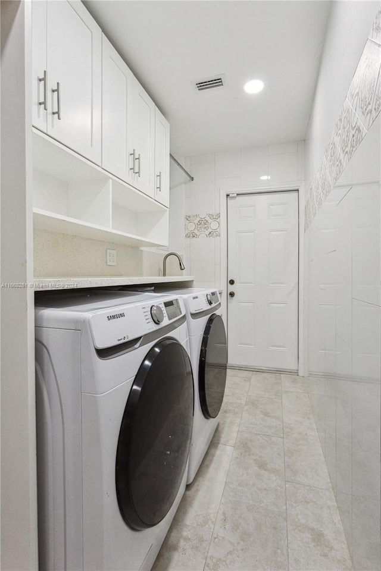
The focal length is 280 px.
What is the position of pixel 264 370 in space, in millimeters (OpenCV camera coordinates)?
(807, 930, 3066)

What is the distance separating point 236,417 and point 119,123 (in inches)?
83.2

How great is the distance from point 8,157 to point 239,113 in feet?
7.20

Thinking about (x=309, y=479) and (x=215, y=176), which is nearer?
(x=309, y=479)

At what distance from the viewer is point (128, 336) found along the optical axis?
77cm

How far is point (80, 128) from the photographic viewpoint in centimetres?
138

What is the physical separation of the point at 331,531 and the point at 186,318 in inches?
41.1

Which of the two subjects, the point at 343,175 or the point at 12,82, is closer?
the point at 12,82

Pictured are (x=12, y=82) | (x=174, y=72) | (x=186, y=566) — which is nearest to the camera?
(x=12, y=82)

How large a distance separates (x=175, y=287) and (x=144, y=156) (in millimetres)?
1026

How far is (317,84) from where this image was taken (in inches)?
78.0

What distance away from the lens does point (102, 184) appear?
1.62 meters

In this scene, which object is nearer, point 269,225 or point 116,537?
point 116,537

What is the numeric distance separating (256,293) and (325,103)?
187cm

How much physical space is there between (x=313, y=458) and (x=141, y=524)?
46.9 inches

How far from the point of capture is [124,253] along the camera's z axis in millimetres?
2301

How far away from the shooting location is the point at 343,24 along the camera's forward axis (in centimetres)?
118

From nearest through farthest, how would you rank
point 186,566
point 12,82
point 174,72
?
point 12,82, point 186,566, point 174,72

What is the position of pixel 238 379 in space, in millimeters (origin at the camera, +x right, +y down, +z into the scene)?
(483, 946, 2840)

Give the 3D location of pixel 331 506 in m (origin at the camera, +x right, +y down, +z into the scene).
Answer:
(0.64, 1.00, 1.27)

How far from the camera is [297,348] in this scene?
2.99 m

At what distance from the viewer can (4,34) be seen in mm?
713

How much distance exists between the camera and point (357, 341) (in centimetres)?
94
